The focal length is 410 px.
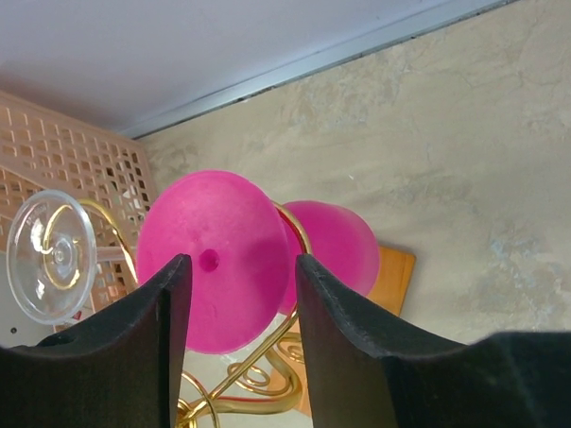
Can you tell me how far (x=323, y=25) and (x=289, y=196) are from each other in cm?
20.9

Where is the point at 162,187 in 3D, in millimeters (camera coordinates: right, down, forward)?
(-186, -40, 605)

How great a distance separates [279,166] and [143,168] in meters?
0.22

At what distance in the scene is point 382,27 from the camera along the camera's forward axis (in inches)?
20.22

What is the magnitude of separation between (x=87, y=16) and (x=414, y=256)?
1.344ft

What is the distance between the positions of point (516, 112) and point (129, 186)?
1.598 feet

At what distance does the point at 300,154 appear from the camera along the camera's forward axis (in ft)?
1.75

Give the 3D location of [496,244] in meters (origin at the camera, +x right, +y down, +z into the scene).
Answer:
(0.217, 0.031, 0.444)

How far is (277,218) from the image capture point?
155mm

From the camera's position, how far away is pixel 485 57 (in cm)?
46.8

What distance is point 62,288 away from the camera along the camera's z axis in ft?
0.64

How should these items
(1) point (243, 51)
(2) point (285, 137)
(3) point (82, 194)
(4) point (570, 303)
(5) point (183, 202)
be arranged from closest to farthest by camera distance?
(5) point (183, 202) → (4) point (570, 303) → (3) point (82, 194) → (1) point (243, 51) → (2) point (285, 137)

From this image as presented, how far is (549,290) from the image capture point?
424 mm

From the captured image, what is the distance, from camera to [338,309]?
9.3cm

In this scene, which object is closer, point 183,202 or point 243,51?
point 183,202

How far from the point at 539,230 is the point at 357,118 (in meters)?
0.23

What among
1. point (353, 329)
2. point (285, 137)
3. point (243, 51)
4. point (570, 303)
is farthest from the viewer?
point (285, 137)

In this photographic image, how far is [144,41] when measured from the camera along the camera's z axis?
0.43m

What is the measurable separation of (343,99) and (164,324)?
18.39 inches

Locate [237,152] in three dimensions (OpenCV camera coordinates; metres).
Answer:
(-0.067, -0.085, 0.564)

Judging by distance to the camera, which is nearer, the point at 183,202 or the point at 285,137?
the point at 183,202

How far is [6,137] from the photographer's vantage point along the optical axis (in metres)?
0.40
